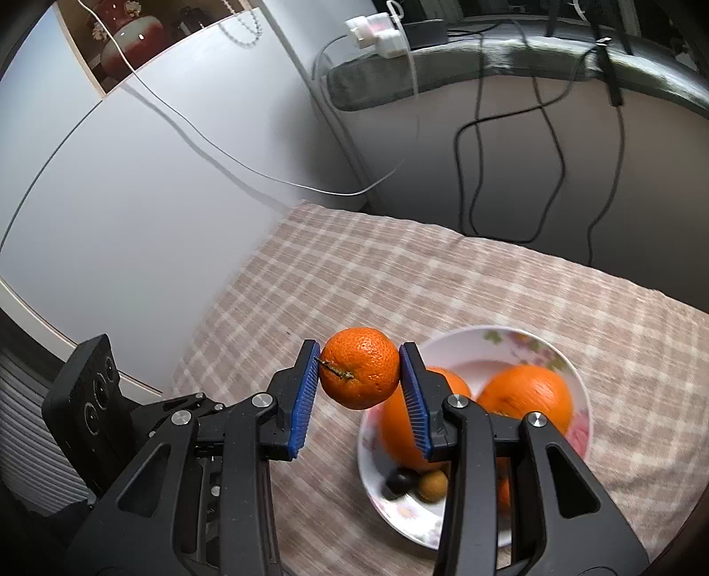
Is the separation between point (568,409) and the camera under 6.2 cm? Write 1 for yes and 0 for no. 0
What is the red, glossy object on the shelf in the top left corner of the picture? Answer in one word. vase
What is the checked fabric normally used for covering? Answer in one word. table
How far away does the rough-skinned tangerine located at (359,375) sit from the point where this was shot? 10.2 cm
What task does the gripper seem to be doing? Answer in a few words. picking up a tangerine
